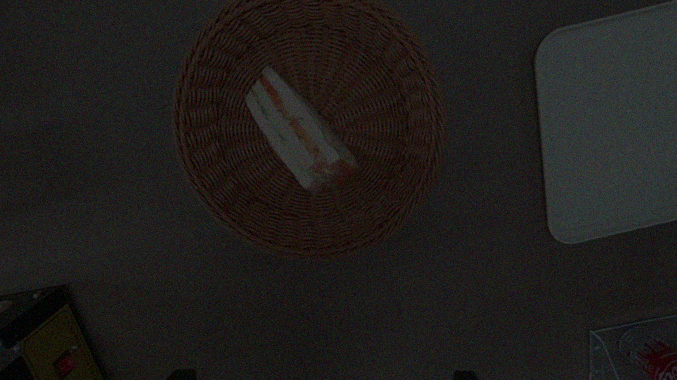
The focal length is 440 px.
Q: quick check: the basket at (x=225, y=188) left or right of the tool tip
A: The lateral correction needed for the basket at (x=225, y=188) is to the left.
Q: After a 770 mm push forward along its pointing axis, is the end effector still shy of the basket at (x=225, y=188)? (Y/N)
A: N
